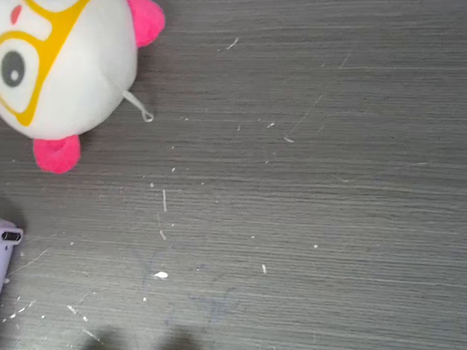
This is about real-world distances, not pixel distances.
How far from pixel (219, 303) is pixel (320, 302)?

Approximately 7.5cm.

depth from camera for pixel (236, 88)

Approximately 28.0cm.

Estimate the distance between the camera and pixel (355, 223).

Approximately 27.6cm.

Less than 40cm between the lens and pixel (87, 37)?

Yes.

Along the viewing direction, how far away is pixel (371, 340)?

Approximately 26.7cm.

